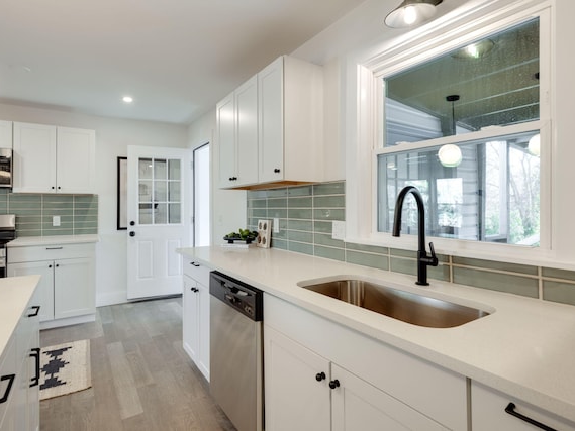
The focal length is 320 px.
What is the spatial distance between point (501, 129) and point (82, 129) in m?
3.95

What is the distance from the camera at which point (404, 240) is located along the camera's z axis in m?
1.70

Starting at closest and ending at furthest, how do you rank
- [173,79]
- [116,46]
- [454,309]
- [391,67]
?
[454,309], [391,67], [116,46], [173,79]

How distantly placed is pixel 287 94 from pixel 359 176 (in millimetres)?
693

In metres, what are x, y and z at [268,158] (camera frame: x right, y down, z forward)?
(-0.13, -0.37, 2.13)

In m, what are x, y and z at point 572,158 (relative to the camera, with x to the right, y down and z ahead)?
(0.94, -0.19, 1.08)

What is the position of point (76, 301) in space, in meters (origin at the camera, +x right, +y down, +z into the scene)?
(-2.25, 0.92, 3.38)

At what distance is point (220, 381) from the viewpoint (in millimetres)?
1878

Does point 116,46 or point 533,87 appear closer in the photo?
point 533,87

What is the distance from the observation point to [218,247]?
2701 millimetres

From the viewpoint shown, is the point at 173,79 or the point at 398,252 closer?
the point at 398,252

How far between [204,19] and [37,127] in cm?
255

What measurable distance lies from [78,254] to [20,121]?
5.51 ft

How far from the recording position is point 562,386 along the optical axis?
62 cm

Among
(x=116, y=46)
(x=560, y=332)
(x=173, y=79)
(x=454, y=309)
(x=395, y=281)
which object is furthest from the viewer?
(x=173, y=79)

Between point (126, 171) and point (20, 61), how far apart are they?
180cm

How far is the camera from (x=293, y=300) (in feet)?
4.15

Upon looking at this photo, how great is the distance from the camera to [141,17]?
1960 mm

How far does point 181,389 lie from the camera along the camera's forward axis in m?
2.23

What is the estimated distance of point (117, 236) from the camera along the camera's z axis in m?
4.17

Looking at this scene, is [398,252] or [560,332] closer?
[560,332]

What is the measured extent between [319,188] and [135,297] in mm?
3147

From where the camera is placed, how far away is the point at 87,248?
343 centimetres
